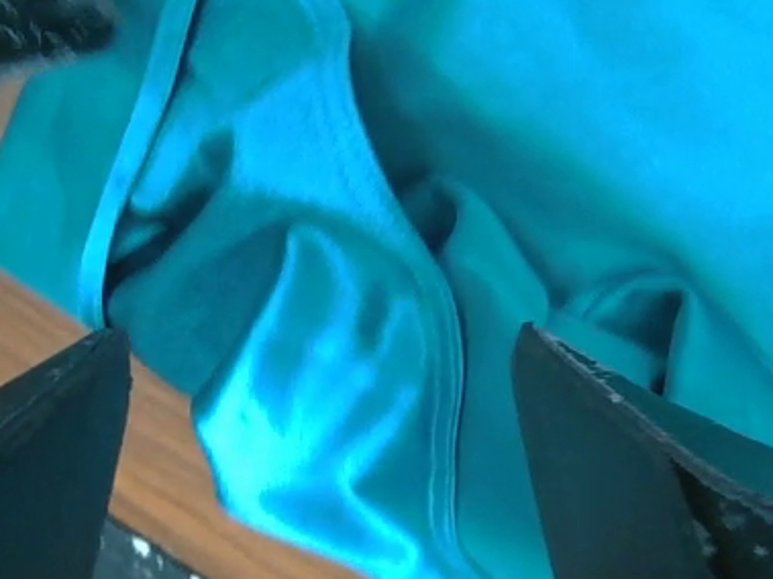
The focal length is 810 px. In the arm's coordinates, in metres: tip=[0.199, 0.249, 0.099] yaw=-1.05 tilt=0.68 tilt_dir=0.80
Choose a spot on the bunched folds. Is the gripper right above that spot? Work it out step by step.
Bunched folds: at (333, 337)
Going straight down, the gripper lands at: (362, 283)
Error right in the image: about -0.008 m
Error up in the image: about -0.014 m
Image right, in the arm's axes = (cos(yaw), sin(yaw)) = (cos(-1.05), sin(-1.05)) = (0.498, -0.867)
Image up, in the arm's axes = (-sin(yaw), cos(yaw)) = (0.867, 0.498)
Move = error right * image right + error up * image up = -0.008 * (0.498, -0.867) + (-0.014) * (0.867, 0.498) = (-0.016, 0.000) m
New position = tip + move = (0.199, 0.249) + (-0.016, 0.000) = (0.183, 0.249) m
Distance to move = sqrt((-0.016)^2 + 0.000^2) = 0.016 m
Lined up (within 0.02 m)? 0.016 < 0.02, so yes
